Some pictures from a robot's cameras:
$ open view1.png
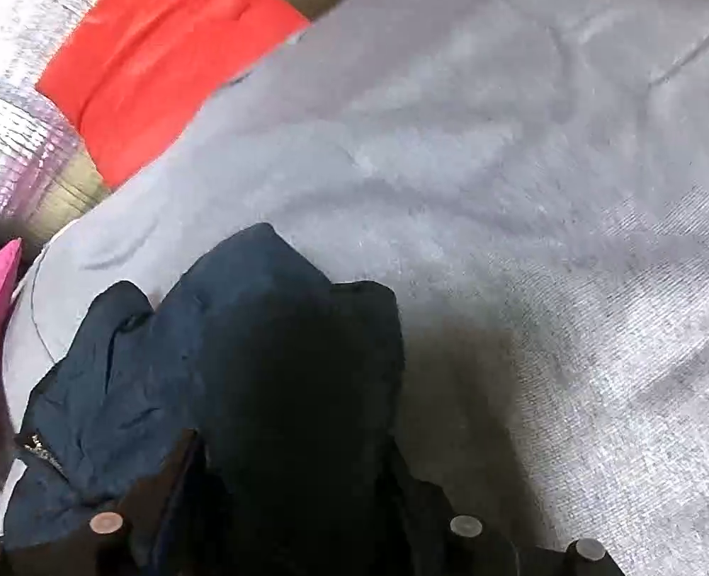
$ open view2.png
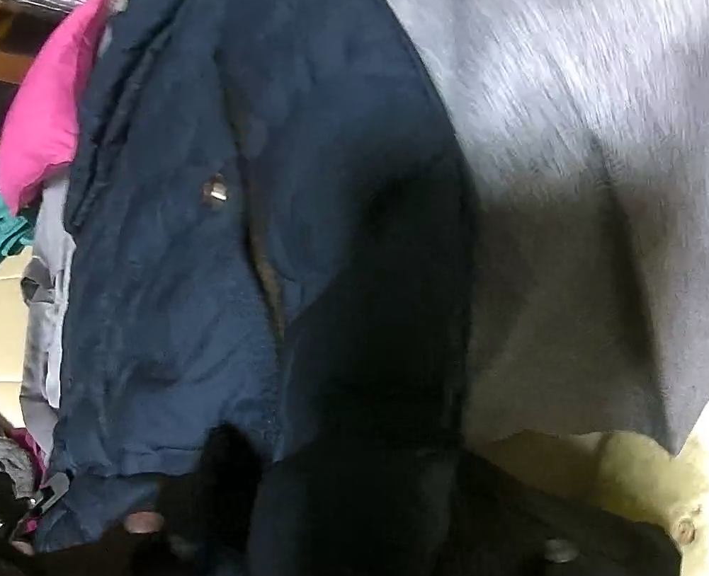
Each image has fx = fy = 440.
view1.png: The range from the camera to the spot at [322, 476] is ten centimetres.
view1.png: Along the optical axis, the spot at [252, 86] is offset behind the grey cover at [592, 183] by twenty-nine centimetres.
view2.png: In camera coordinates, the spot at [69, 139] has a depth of fifty-nine centimetres.
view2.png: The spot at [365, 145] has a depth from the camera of ten centimetres.
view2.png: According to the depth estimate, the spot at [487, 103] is nine centimetres from the camera.
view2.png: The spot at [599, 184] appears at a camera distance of eight centimetres.
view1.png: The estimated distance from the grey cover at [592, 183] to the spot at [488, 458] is eleven centimetres.
